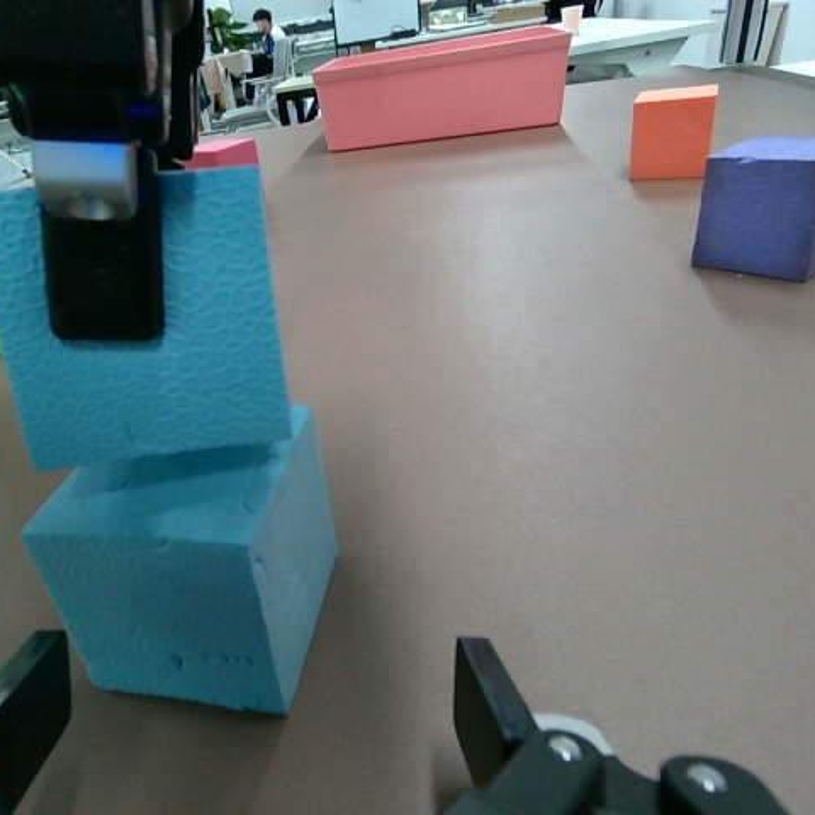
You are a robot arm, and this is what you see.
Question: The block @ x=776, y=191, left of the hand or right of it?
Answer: Right

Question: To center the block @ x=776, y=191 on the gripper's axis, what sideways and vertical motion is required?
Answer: Right 251 millimetres, then up 151 millimetres

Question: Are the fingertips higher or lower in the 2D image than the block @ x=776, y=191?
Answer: Lower

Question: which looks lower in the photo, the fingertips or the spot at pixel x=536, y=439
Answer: The fingertips

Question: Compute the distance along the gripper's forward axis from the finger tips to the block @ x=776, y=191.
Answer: Around 186 millimetres

